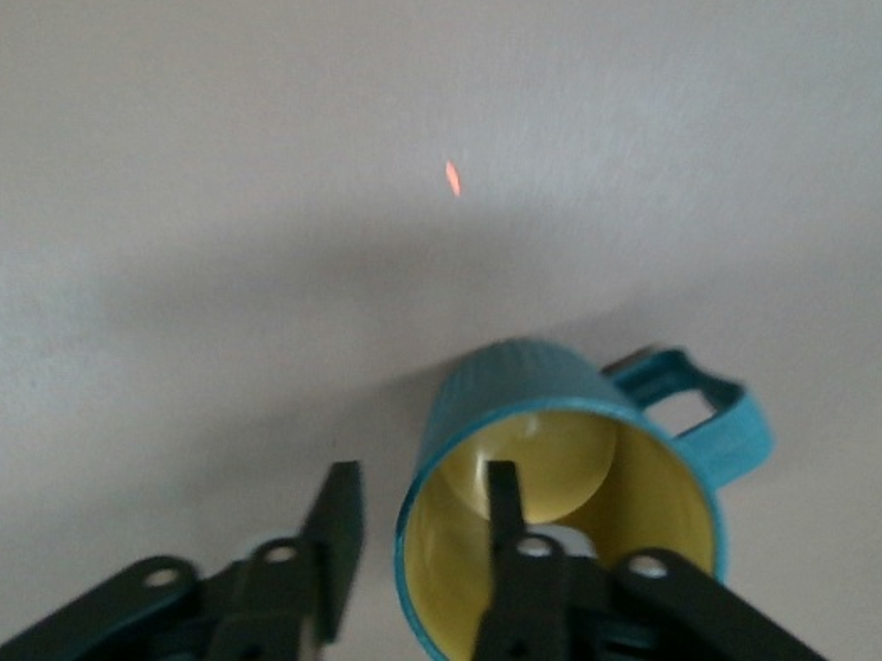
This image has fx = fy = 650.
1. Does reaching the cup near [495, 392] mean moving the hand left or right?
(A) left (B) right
B
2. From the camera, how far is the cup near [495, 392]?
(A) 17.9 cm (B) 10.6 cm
A
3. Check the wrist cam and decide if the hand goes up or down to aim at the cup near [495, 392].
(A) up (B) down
A
